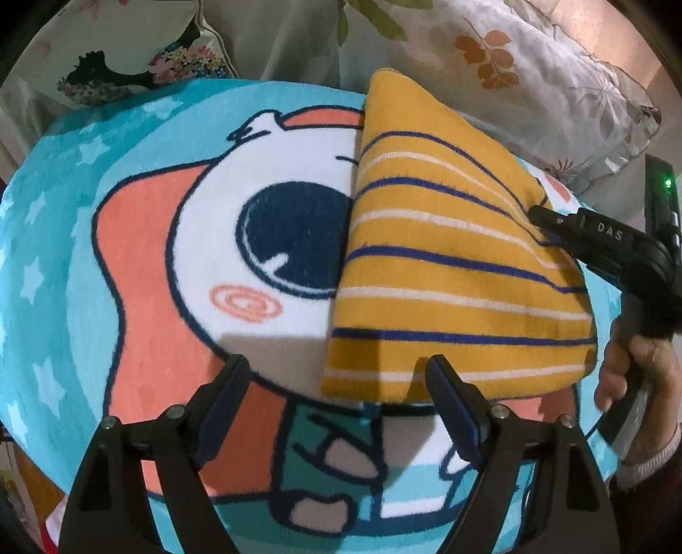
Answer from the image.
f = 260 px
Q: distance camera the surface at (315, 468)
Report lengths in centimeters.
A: Around 13.7 cm.
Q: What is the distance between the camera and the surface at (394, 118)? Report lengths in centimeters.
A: Maybe 16.9 cm.
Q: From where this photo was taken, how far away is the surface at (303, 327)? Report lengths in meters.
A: The surface at (303, 327) sits about 0.166 m away.
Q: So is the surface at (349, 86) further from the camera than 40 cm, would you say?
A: no
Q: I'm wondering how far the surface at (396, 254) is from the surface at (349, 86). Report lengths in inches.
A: Roughly 10.6 in in a straight line.
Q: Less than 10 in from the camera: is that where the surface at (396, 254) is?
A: yes
